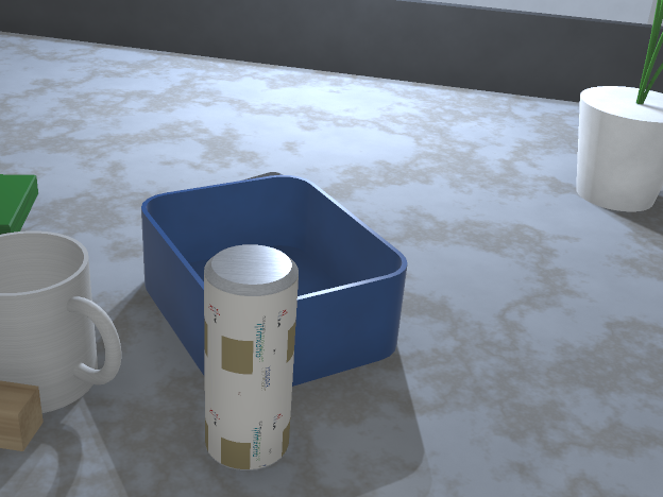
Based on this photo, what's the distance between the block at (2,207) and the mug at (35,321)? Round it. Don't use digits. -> twenty-eight centimetres
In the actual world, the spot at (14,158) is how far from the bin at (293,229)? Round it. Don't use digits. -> thirty-six centimetres
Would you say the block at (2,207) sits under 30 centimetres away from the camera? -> no
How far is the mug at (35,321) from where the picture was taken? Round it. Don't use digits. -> fifty centimetres
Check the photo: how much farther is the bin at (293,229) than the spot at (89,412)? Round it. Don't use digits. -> twenty-one centimetres
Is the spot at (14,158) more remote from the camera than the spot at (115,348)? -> yes
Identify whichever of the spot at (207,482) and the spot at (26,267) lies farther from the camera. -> the spot at (26,267)
